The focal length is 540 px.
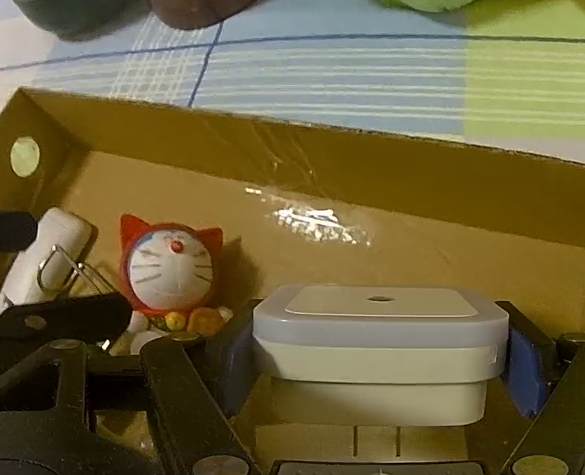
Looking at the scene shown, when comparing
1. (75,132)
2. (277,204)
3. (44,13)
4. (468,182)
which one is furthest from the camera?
(44,13)

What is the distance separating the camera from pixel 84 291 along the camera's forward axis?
0.962 feet

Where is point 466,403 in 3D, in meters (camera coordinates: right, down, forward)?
(0.037, 0.037, 0.110)

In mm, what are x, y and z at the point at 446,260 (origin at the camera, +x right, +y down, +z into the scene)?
(68, 11, 235)

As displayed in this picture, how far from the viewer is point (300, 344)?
0.365 feet

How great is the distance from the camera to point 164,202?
30.1 centimetres

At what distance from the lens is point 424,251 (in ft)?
0.79

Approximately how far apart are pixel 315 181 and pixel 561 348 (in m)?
0.17

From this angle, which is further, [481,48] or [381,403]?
[481,48]

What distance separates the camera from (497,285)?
22.3 cm

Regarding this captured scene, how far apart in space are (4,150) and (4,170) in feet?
0.04

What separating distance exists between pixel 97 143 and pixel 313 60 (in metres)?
0.14

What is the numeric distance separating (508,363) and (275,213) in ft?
0.59

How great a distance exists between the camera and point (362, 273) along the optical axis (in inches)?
9.68

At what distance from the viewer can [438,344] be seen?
10.7 cm

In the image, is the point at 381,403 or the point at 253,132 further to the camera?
the point at 253,132

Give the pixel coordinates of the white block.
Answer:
[382,334]

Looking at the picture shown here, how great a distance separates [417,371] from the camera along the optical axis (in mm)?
108
